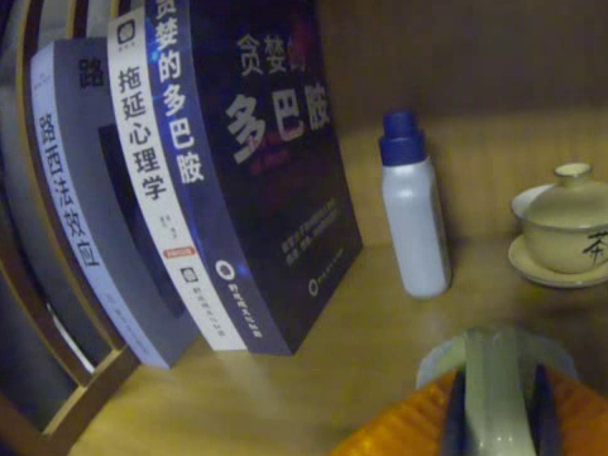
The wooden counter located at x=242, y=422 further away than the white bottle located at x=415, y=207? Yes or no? no
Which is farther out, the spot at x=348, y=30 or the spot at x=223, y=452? spot at x=348, y=30
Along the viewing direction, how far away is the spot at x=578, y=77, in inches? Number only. 10.0
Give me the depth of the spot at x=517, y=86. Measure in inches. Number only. 10.9
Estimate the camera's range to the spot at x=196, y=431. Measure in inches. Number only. 8.2
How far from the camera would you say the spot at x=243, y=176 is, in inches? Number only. 9.0
